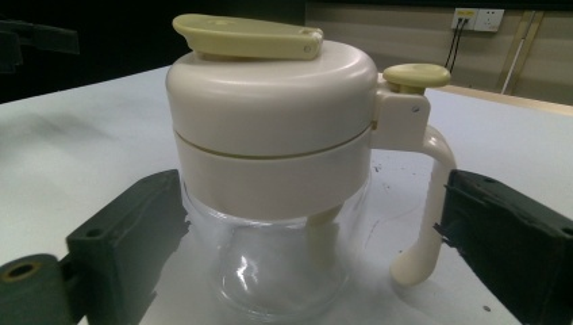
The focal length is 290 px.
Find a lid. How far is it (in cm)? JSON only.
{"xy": [260, 106], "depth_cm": 8.2}
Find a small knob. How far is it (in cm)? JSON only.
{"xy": [411, 77], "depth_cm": 9.8}
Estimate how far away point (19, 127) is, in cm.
33.6
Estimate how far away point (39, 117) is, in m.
0.36
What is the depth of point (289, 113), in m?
0.08
